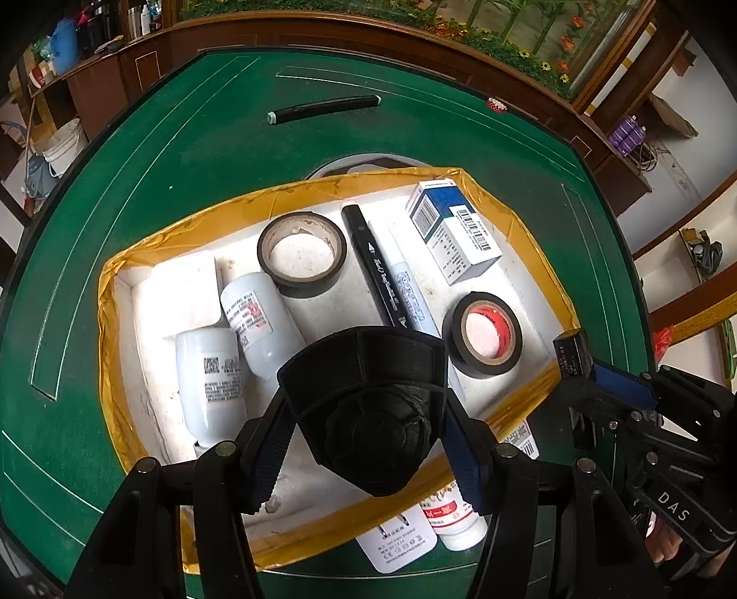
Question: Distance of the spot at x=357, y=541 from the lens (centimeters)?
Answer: About 10.8 cm

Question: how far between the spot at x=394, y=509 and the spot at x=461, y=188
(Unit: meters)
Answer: About 0.242 m

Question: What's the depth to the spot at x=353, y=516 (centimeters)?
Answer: About 10.3 cm

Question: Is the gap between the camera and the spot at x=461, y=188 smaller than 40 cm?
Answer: Yes

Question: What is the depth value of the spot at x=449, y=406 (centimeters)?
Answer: About 9.9 cm

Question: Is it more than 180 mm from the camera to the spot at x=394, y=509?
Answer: No

